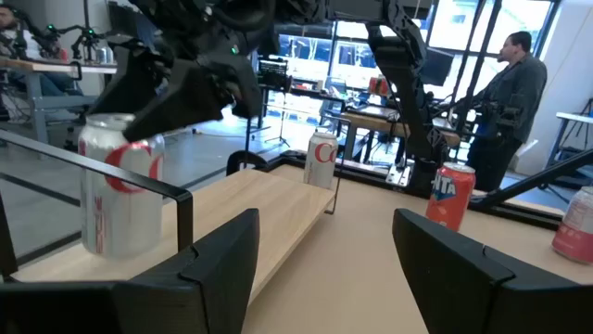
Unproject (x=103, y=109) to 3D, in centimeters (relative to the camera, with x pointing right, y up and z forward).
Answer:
(-18.5, 5.7, 28.0)

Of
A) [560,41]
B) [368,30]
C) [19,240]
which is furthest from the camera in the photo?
[560,41]

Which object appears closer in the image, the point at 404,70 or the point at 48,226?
the point at 404,70

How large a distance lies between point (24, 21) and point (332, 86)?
2828 mm

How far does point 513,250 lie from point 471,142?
7.156 ft

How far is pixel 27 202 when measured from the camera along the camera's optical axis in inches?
67.14

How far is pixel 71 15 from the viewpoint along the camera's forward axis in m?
2.877

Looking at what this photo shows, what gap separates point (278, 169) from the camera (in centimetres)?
76.7

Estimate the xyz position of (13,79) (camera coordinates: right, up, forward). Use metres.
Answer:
(-2.217, 0.702, 2.303)

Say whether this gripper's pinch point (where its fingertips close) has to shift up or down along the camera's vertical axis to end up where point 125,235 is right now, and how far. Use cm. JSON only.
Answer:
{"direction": "down", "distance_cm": 4.4}

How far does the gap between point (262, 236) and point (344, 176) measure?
0.436m

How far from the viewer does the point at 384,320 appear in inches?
13.41

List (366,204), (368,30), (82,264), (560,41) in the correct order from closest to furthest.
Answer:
(82,264) → (368,30) → (366,204) → (560,41)

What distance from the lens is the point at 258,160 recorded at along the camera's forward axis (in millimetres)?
714

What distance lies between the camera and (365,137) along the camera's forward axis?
2744 millimetres

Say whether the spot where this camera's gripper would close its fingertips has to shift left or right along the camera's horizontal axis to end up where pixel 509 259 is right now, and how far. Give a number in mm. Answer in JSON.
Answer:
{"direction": "right", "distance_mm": 38}

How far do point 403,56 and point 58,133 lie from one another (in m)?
3.145

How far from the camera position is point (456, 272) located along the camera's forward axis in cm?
7.1

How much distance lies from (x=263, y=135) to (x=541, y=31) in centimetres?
344.5

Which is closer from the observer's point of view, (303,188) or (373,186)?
(303,188)

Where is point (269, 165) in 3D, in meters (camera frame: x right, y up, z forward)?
(-0.073, 0.011, 0.730)

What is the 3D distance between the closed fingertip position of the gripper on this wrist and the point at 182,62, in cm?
23.0

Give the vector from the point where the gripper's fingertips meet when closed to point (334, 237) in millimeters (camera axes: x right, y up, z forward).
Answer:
(48, -93, 392)

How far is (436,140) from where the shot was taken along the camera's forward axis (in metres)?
0.658

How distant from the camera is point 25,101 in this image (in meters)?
2.364

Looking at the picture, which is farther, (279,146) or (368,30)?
(279,146)

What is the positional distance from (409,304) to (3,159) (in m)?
2.972
